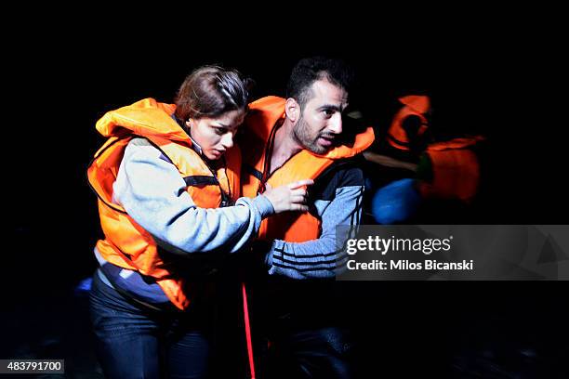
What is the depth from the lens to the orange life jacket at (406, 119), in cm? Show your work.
Edges: (420, 94), (400, 150)
True size across the line of sight ≈ 32.8 cm
Size in the image = √((420 - 400)² + (150 - 94)²) = 59 px
Focal length ≈ 450 px
Depth = focal length × true size / size in the image = 450 × 32.8 / 59 = 250.2 cm
